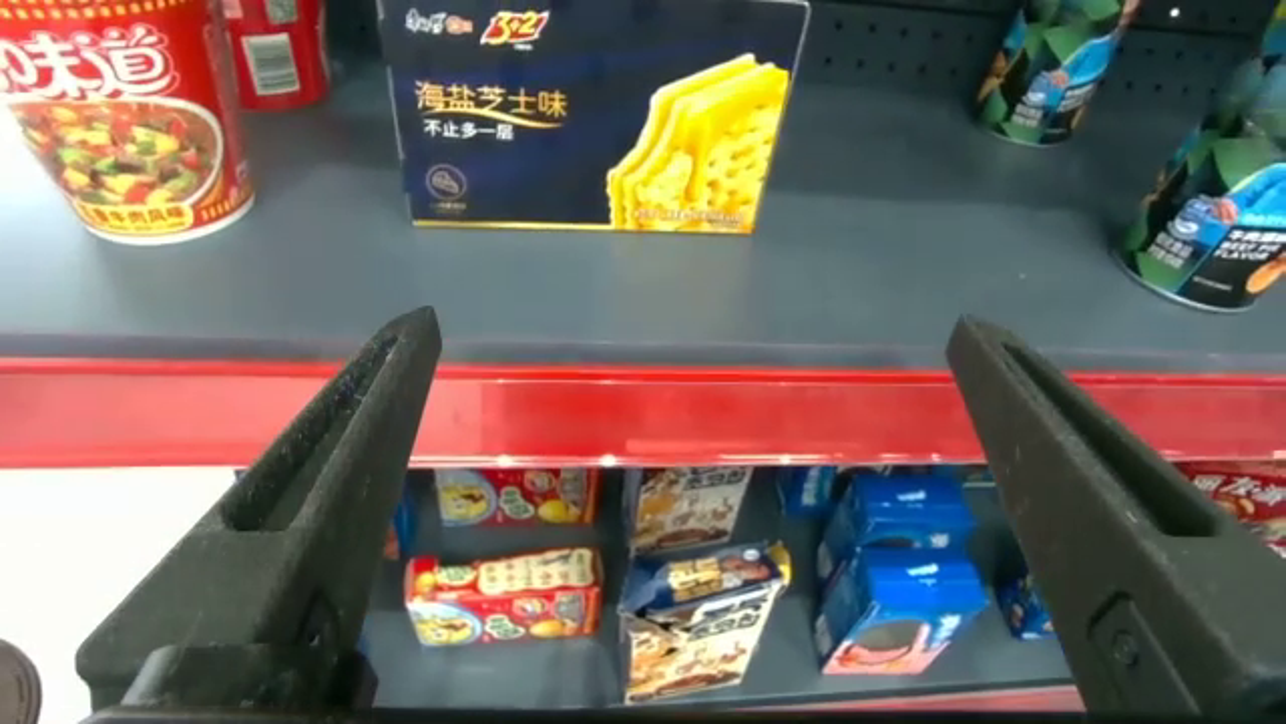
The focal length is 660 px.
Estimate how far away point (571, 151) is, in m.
0.271
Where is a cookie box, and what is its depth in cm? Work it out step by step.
Position in the image: (519, 596)
Endpoints: (407, 603), (599, 590)
Size in the image = sqrt((599 - 407)^2 + (603 - 590)^2) = 192 px
True size: about 14.7 cm
Depth = focal length * true size / size in the image = 660 * 14.7 / 192 = 50.5 cm
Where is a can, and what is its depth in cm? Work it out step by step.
Position in the image: (1055, 53)
Endpoints: (1006, 35), (1097, 82)
Size in the image = sqrt((1097 - 1006)^2 + (82 - 35)^2) = 102 px
True size: about 6.2 cm
Depth = focal length * true size / size in the image = 660 * 6.2 / 102 = 40.1 cm
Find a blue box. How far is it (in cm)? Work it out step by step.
Position in the image: (905, 600)
Endpoints: (822, 610), (981, 610)
Size in the image = 981 - 822 = 159 px
True size: about 12.3 cm
Depth = focal length * true size / size in the image = 660 * 12.3 / 159 = 51.1 cm
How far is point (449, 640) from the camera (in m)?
0.542
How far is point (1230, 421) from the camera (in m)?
0.278
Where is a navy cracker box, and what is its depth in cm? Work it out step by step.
Position in the image: (587, 109)
Endpoints: (394, 116), (780, 116)
Size in the image = 780 - 394 = 386 px
True size: about 15.5 cm
Depth = focal length * true size / size in the image = 660 * 15.5 / 386 = 26.5 cm
